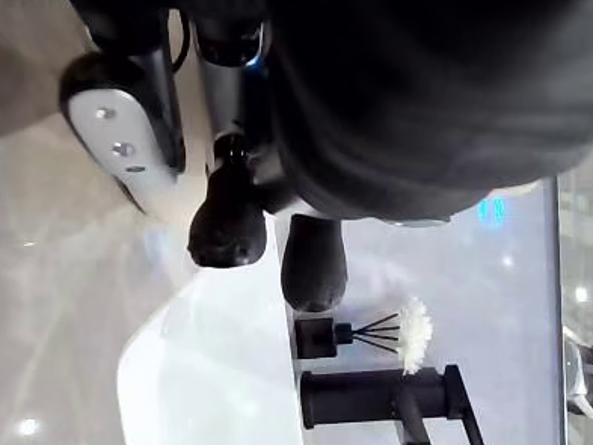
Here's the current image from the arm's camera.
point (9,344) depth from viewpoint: 140mm
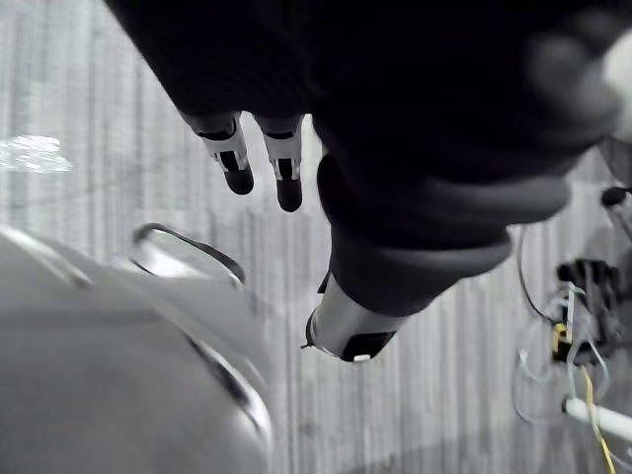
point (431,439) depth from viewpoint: 814mm
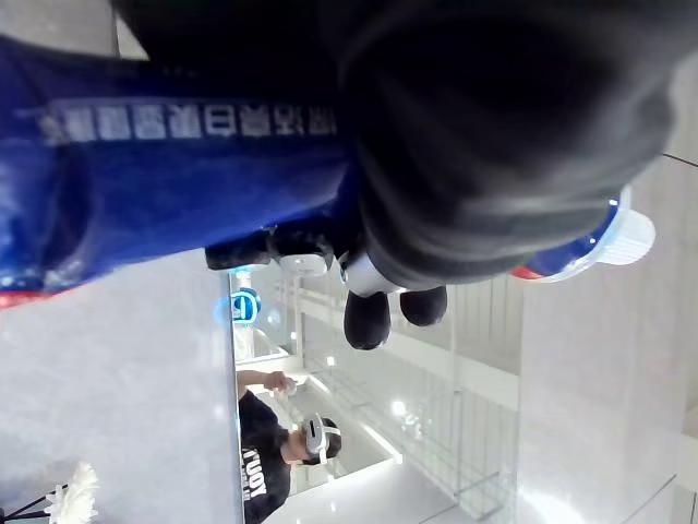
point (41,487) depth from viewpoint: 334mm
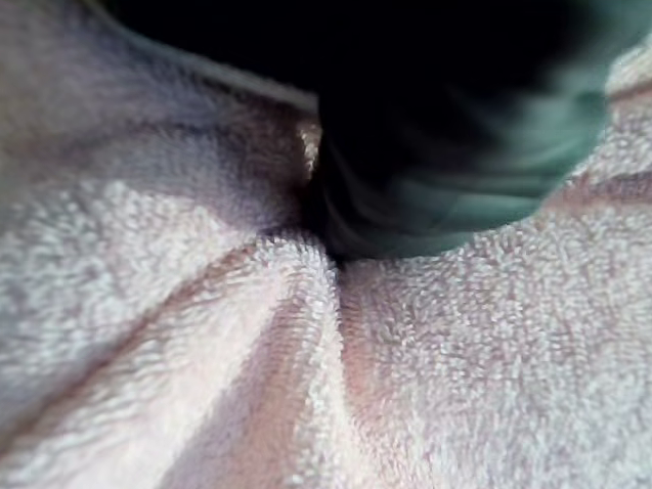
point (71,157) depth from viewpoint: 78mm
